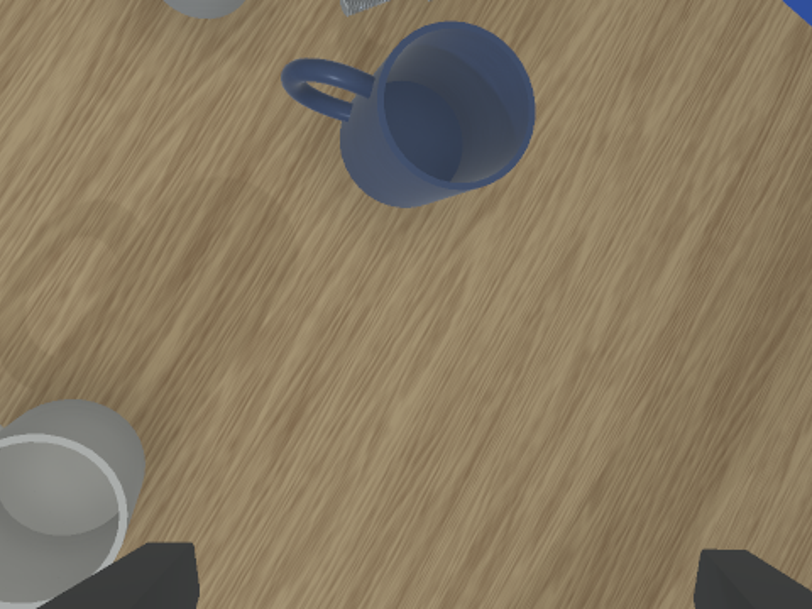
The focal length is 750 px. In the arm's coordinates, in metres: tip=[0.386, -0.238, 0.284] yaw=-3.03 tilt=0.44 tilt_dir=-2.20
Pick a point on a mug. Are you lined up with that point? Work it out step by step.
Mug: pixel (27, 496)
Where the gripper would land: (286, 363)
Error right in the image ≈ -0.119 m
Error up in the image ≈ -0.060 m
Image right, in the arm's axes = (cos(yaw), sin(yaw)) = (cos(-3.03), sin(-3.03)) = (-0.994, -0.111)
Image up, in the arm's axes = (-sin(yaw), cos(yaw)) = (0.111, -0.994)
Move = error right × image right + error up × image up = -0.119 × (-0.994, -0.111) + (-0.060) × (0.111, -0.994) = (0.112, 0.073) m
Goal = tip + move = (0.386, -0.238) + (0.112, 0.073) = (0.498, -0.165) m
Length of the move = √(0.112² + 0.073²) = 0.134 m
Lined up (within 0.02 m)? 0.134 ≥ 0.02, so no
